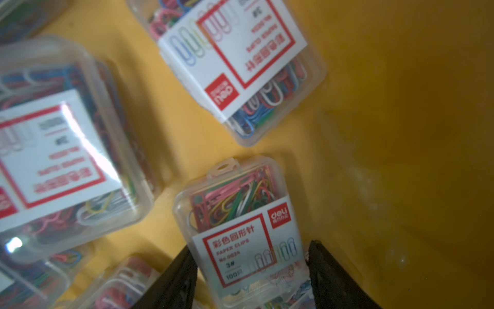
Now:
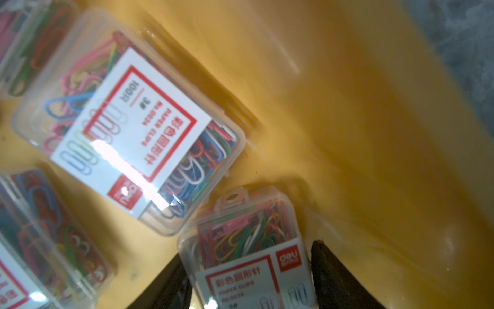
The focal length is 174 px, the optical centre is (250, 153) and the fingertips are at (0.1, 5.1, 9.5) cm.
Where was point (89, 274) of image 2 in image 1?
[147, 180]
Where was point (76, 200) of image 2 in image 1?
[136, 108]
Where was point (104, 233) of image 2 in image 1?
[159, 147]
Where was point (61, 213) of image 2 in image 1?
[123, 115]
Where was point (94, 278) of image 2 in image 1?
[151, 185]
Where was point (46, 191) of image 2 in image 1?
[113, 89]
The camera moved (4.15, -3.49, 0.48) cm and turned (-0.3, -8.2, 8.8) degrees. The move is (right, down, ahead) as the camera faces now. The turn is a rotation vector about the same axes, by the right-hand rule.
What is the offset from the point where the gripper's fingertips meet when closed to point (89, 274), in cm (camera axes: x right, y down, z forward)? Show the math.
In image 1: (147, 180)
Lens distortion: small
With the camera's turn undone = (147, 180) rotated by (0.3, 8.2, -8.8) degrees = (183, 190)
Parallax in x = 183 - 89 = 94 px
Pixels from centre = 183 - 250 = -67 px
Depth = (focal length * move right - pixels from centre * move ahead) / parallax = (174 * 4.15 - (-67) * 0.48) / 94 = (722.1 - (-32.16)) / 94 = 754.26 / 94 = 8.0 cm
Right of the camera ≈ -7.5 cm
Down from the camera ≈ 5.2 cm
From the fingertips = (right, down, depth) - fingertips = (-7.5, 5.2, 8.0) - (0.1, 5.1, 9.5) = (-7.6, 0.1, -1.5) cm
Between the fingers? no
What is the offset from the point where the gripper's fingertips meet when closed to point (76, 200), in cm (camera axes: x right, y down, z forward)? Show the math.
In image 1: (136, 108)
Lens distortion: small
With the camera's turn undone = (136, 108) rotated by (0.3, 8.2, -8.8) degrees = (164, 125)
Parallax in x = 164 - 76 = 88 px
Pixels from centre = 164 - 250 = -86 px
Depth = (focal length * move right - pixels from centre * move ahead) / parallax = (174 * 4.15 - (-86) * 0.48) / 88 = (722.1 - (-41.28)) / 88 = 763.38 / 88 = 8.7 cm
Right of the camera = (x - centre x) * depth / focal length = (76 - 250) * 8.7 / 174 = -8.7 cm
Down from the camera = (y - centre y) * depth / focal length = (200 - 153) * 8.7 / 174 = 2.4 cm
From the fingertips = (right, down, depth) - fingertips = (-8.7, 2.4, 8.7) - (0.1, 5.1, 9.5) = (-8.8, -2.7, -0.8) cm
Between the fingers? no
